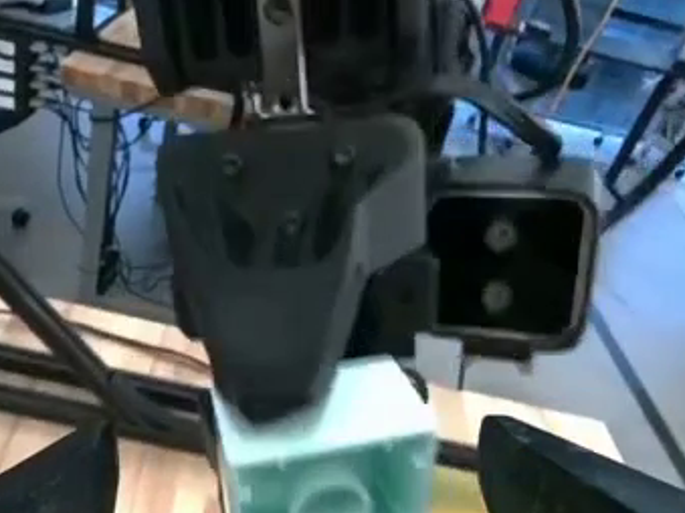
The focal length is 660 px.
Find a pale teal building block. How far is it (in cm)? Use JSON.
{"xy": [328, 469], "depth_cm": 9.8}
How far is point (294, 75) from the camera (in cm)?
15.0
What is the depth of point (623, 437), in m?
2.19
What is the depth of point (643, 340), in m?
2.78
